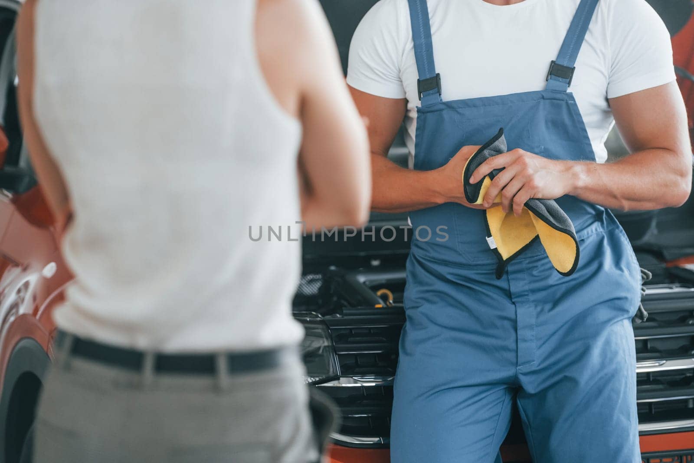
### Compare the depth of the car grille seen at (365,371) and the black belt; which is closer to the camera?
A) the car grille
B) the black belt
B

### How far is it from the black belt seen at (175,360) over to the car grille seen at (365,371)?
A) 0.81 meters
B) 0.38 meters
A

